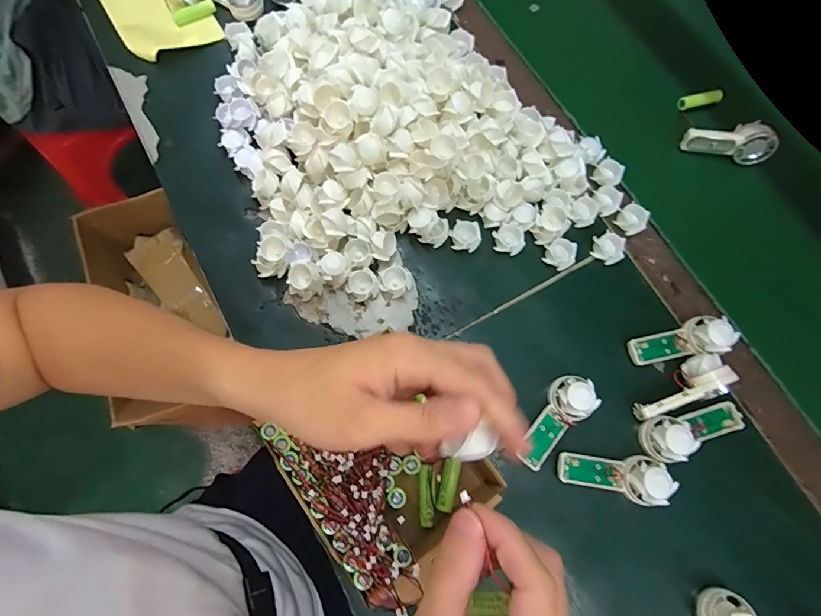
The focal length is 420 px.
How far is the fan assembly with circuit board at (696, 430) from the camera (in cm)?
37.3
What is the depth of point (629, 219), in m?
0.433
